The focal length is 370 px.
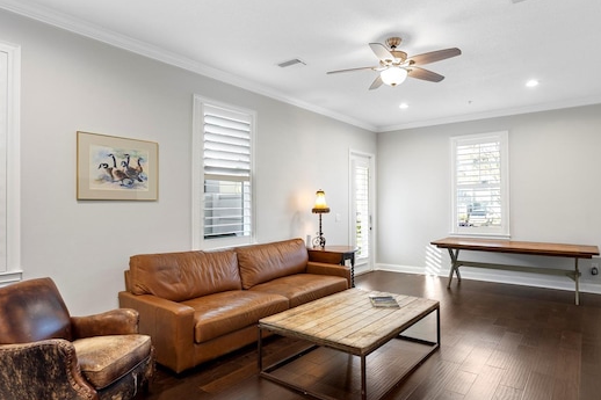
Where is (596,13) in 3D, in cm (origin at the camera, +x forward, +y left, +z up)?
(283, -236, 148)

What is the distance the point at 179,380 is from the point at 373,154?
17.7ft

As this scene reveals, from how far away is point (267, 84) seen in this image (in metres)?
4.69

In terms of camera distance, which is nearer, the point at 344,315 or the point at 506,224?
the point at 344,315

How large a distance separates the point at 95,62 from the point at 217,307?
240 cm

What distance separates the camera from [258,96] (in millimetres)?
4781

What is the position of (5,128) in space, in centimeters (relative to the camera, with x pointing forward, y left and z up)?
(280, 217, 53)

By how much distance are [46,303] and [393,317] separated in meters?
2.44

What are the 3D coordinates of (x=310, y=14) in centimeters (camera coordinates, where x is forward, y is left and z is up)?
(294, -8, 148)

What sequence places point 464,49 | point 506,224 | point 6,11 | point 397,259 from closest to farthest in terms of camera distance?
point 6,11
point 464,49
point 506,224
point 397,259

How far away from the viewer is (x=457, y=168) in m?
6.27

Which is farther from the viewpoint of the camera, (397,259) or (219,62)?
(397,259)

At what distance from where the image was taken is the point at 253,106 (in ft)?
15.4

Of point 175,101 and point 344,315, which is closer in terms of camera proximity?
point 344,315

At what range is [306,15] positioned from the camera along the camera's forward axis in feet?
9.69

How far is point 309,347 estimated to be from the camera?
3.29 meters

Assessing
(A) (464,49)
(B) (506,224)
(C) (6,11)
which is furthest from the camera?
(B) (506,224)

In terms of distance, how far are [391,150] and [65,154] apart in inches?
214

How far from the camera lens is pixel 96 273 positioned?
3.25m

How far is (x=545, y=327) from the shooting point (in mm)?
3698

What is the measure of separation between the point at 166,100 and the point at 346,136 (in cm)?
338

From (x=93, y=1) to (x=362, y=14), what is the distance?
2.06 meters

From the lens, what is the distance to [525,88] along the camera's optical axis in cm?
469
